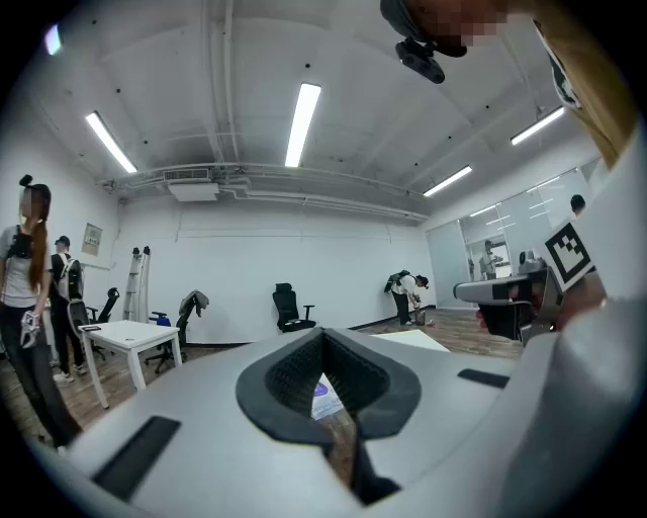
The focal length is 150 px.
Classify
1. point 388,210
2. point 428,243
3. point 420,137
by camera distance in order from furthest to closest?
point 428,243, point 388,210, point 420,137

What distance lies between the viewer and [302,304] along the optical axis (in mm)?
2964

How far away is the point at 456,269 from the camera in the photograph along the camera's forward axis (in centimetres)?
338.9

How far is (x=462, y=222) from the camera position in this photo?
3.284 metres

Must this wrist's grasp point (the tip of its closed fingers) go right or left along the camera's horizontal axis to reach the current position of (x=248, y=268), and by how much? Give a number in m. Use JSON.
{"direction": "left", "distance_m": 1.412}

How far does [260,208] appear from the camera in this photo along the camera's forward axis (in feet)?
10.064

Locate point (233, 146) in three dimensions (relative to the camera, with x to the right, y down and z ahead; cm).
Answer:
(-159.2, -198.4, 216.1)

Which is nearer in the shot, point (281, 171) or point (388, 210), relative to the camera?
point (281, 171)

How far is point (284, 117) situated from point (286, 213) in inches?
73.20

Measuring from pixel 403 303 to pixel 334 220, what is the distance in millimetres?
2527

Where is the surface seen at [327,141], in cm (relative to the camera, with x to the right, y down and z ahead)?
(10.8, -228.3, 259.7)

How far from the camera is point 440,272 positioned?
3.867 meters

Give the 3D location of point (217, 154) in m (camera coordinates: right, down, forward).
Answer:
(-1.763, -1.739, 2.009)

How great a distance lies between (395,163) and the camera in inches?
129.58

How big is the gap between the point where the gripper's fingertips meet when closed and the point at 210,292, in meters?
3.153

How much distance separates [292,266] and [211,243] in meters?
1.681

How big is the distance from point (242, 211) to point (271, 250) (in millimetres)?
1046

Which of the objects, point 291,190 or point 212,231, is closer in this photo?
point 212,231

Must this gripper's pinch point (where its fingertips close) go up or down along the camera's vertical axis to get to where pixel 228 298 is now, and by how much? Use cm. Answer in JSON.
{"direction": "down", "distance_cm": 73.7}

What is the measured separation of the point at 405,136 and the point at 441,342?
3981mm

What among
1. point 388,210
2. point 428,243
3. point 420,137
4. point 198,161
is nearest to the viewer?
point 198,161

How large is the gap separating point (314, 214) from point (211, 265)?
7.935 ft

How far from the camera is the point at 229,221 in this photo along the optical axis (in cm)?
280.2

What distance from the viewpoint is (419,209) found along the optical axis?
4488 millimetres

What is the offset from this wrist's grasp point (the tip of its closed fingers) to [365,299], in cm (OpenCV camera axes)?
(101.7, 97.0, 330.8)

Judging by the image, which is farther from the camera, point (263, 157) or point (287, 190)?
point (287, 190)

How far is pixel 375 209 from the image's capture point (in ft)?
11.579
